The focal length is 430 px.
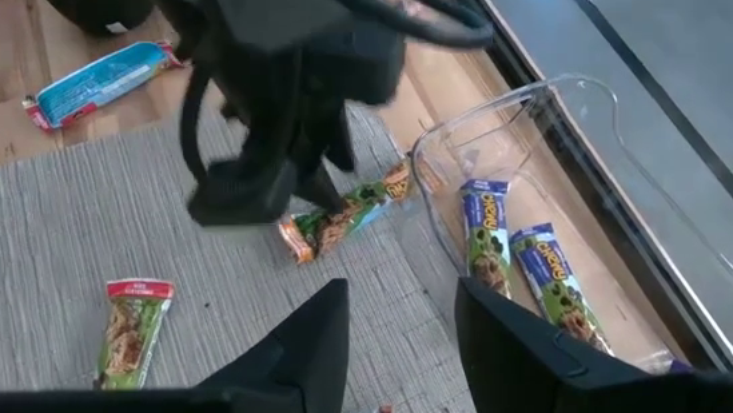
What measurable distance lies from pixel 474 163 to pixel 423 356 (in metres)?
0.18

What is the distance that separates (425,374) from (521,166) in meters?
0.21

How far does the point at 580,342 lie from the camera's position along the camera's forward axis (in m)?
0.07

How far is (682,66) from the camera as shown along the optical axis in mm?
1942

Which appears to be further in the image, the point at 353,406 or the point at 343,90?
the point at 353,406

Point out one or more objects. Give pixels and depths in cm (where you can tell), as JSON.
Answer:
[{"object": "clear plastic bin", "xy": [556, 106]}, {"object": "green-and-orange wrapped granola bar", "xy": [347, 213], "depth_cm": 34.6}, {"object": "red-topped bar", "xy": [134, 329], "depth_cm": 28.3}]

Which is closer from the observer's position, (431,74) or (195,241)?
(195,241)

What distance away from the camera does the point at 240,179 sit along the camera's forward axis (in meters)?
0.22

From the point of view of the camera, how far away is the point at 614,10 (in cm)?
205.7

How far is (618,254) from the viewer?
37.6 cm

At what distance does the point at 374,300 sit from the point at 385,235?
0.05m

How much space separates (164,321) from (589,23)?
88.13 inches

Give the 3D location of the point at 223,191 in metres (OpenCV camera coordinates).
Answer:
(-0.072, -0.007, 0.218)

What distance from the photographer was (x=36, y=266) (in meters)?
0.31

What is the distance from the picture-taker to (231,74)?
230 mm

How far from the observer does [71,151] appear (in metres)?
0.35

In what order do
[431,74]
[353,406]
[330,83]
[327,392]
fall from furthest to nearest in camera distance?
[431,74] > [353,406] > [330,83] > [327,392]

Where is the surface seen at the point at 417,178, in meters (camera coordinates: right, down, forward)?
(0.044, -0.024, 0.383)
